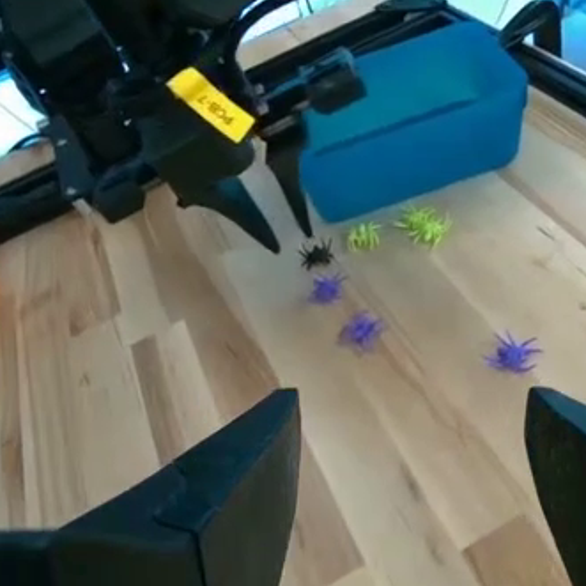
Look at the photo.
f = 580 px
what's the forward distance to the black spider @ column 317, row 257 from the fingertips along the gripper's pointing direction
Answer in m. Just the number.
Answer:
0.329
Is my end effector aligned on the black spider @ column 317, row 257 inside 0.04 m? (Y/N)
Answer:
N
How much more forward travel do the fingers need to be level with the purple spider decoration @ column 516, row 351? Answer in m. Just the number.
Answer:
0.223
do i go right to grab the purple spider decoration @ column 516, row 351? (Y/N)
Answer:
Y
